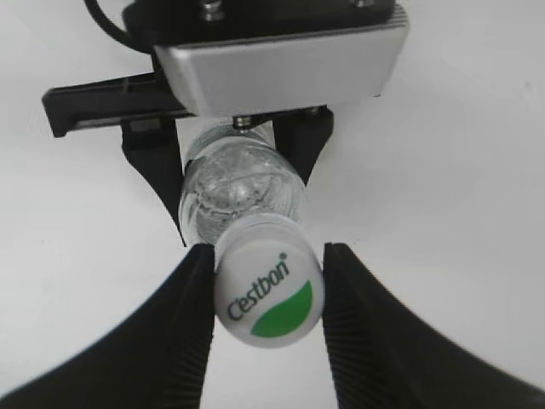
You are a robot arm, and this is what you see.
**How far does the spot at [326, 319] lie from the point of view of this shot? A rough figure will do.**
It's roughly 113mm from the lens.

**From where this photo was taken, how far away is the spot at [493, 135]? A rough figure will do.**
313mm, roughly.

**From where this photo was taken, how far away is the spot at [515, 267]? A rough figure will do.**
About 346mm from the camera.

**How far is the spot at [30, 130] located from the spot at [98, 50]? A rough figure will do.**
I'd say 65mm.

